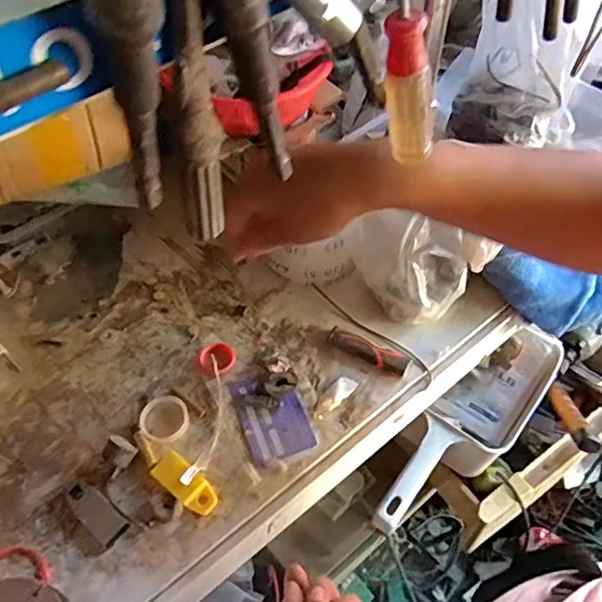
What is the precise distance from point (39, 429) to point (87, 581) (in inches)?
5.66

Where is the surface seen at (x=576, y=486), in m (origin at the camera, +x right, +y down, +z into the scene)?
(0.605, 0.407, 1.217)

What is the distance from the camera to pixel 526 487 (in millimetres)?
720

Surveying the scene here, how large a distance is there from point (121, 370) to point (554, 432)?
2.100 ft

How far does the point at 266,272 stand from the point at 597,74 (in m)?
0.455

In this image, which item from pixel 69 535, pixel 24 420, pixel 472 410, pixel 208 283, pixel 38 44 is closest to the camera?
pixel 38 44

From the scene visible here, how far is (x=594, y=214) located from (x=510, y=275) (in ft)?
0.523

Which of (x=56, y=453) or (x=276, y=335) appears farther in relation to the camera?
(x=276, y=335)

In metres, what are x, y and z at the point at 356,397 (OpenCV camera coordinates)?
(0.049, 0.085, 0.488)

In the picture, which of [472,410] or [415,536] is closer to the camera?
[472,410]

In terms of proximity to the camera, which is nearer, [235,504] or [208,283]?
[235,504]

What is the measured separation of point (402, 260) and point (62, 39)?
42.3 centimetres

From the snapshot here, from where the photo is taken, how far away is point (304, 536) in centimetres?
79.3

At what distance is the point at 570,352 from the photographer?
0.782 metres

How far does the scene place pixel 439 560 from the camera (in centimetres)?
124.4

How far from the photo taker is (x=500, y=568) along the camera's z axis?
1273mm

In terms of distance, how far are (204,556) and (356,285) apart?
0.917 feet

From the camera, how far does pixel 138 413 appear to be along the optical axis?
489 mm

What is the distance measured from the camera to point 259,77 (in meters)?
0.139

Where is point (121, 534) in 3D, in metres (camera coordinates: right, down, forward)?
(-0.139, 0.180, 0.428)

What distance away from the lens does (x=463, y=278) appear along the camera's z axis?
509 mm

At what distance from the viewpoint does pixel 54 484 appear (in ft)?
1.504

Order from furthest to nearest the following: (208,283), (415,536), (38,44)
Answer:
(415,536)
(208,283)
(38,44)
